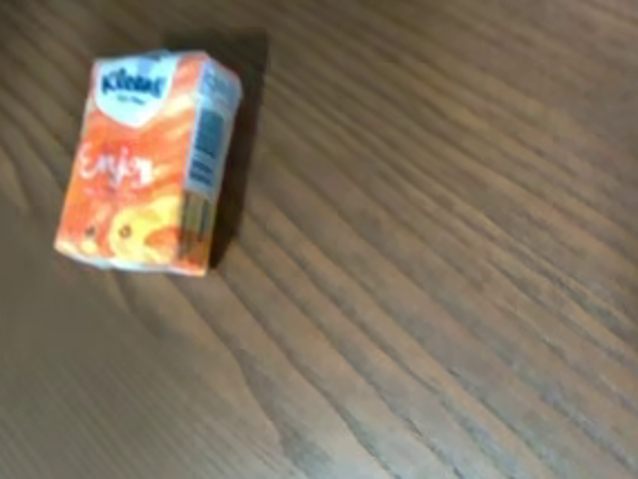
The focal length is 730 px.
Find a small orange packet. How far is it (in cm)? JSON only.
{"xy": [162, 106], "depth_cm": 24.9}
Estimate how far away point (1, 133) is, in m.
0.33
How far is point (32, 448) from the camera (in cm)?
29.3
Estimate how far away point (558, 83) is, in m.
0.21
